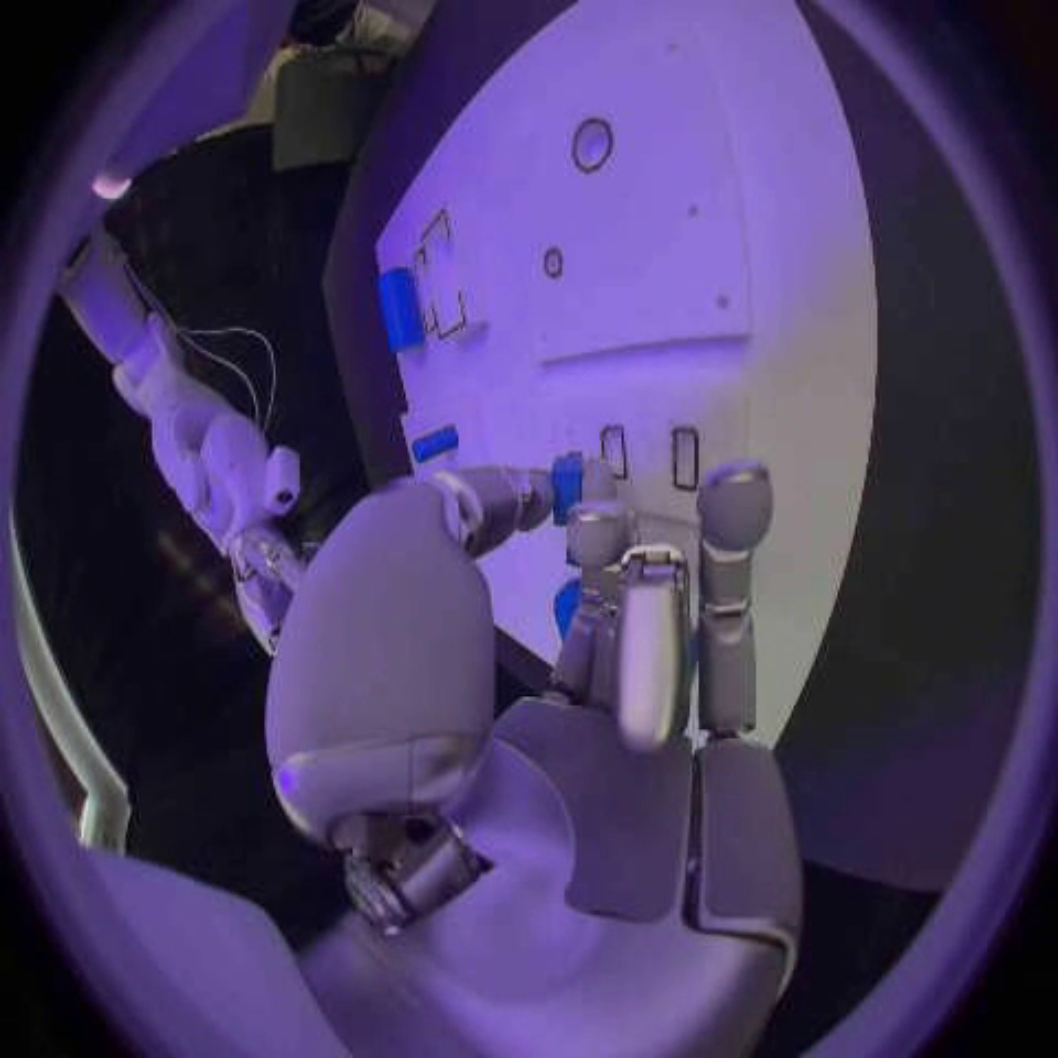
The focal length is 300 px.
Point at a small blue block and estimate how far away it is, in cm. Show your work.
Position in the image: (397, 298)
Opposite edges: (392, 269), (408, 347)
Size in the image = √((408 − 392)² + (347 − 269)²) = 80 px
Real size ≈ 6.2 cm
Depth = focal length × real size ÷ size in the image = 300 × 6.2 ÷ 80 = 23.2 cm
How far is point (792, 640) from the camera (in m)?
0.11
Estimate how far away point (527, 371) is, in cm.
17.3
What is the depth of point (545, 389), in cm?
16.9
